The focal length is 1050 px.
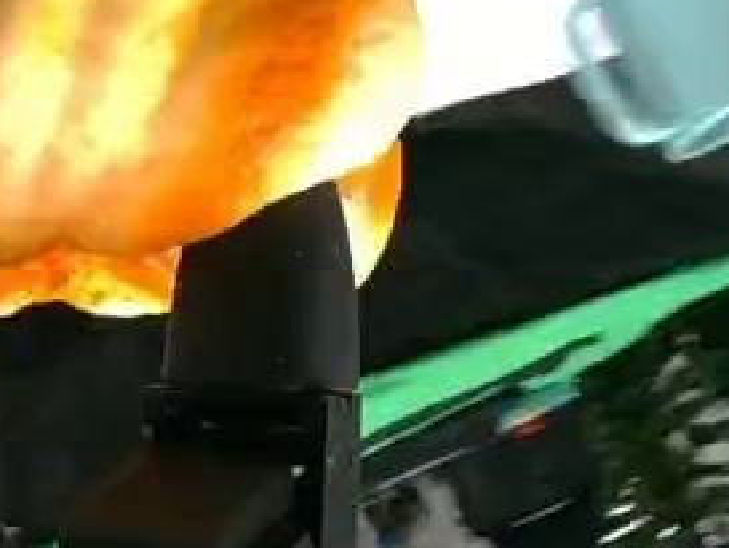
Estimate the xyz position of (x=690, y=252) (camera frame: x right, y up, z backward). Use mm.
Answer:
(285, 16, -989)

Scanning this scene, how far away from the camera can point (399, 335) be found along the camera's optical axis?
0.87 m

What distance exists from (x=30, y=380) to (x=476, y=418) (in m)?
0.77

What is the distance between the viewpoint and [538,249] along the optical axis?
94.0 centimetres

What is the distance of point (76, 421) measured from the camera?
795 mm

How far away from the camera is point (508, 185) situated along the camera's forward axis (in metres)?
0.95

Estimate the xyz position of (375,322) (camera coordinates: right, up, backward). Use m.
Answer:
(0.007, -0.040, -0.867)

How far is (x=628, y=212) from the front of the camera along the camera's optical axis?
0.98 meters

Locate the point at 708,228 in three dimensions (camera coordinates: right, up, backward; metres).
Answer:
(0.304, 0.038, -1.001)

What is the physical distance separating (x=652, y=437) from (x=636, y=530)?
15.74 inches

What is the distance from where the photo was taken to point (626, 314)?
1.13 m

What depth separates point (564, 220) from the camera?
3.140 ft

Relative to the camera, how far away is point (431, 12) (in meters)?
0.46

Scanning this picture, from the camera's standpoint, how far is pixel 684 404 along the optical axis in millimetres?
4418
